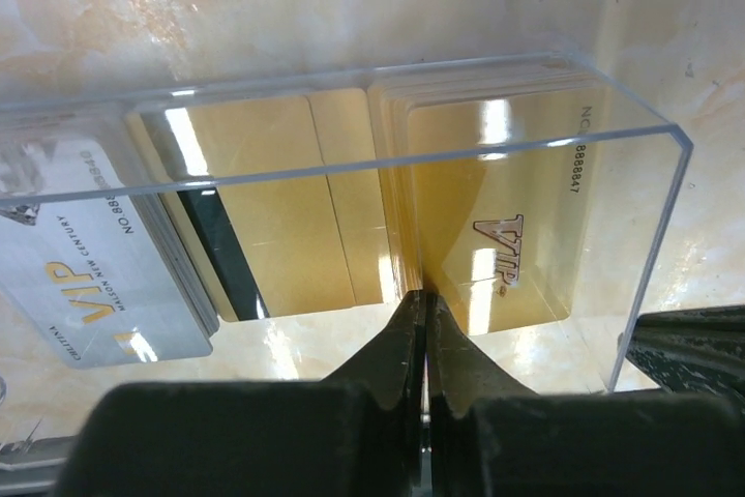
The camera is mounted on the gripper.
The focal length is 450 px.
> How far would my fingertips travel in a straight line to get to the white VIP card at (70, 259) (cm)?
11.0cm in a straight line.
